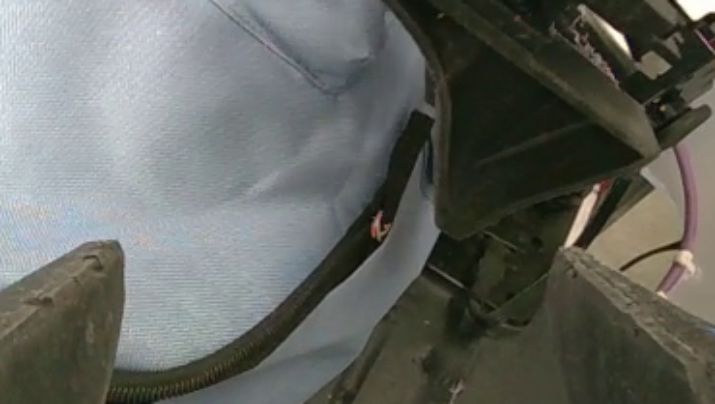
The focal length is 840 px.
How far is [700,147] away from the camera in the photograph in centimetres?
54.4

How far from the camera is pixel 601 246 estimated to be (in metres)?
0.482

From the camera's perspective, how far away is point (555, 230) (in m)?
0.467

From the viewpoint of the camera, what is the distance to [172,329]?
244 millimetres

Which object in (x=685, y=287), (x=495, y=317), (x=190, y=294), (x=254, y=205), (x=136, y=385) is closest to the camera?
(x=136, y=385)

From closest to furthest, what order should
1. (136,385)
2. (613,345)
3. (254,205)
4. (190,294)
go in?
(613,345) < (136,385) < (190,294) < (254,205)

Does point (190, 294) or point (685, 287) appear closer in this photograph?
point (190, 294)

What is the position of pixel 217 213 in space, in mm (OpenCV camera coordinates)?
(-46, 4, 274)

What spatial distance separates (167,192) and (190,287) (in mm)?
33

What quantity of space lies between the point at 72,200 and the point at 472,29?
0.134 meters

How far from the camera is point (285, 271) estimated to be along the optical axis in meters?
0.277

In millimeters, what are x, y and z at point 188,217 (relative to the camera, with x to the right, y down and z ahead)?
(-54, 5, 269)

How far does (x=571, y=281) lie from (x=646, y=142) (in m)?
0.106

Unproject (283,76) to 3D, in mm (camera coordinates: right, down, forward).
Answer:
(-27, -46, 303)

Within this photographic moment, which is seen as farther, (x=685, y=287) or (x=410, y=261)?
(x=685, y=287)

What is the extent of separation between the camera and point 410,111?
1.062 ft

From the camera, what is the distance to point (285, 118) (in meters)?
0.297

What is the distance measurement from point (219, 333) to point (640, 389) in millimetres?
165

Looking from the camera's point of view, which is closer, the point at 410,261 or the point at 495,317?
the point at 410,261

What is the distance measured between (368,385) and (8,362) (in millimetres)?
315

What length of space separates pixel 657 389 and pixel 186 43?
22.6 centimetres

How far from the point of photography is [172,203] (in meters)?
0.267

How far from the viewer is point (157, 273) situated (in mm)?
252
